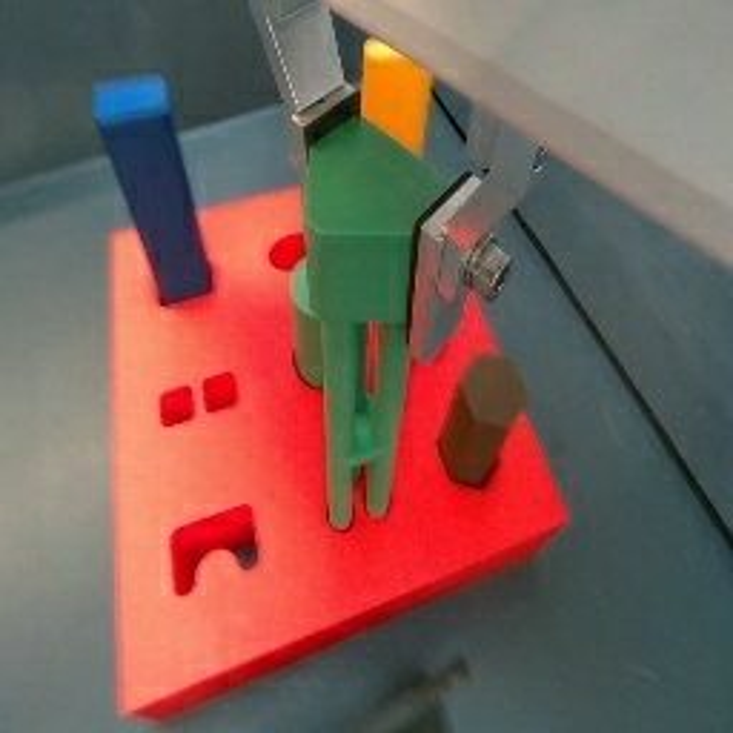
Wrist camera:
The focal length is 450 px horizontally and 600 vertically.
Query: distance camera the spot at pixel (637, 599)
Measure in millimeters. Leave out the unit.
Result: 271
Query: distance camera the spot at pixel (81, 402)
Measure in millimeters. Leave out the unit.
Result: 308
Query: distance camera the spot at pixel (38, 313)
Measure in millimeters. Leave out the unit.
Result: 337
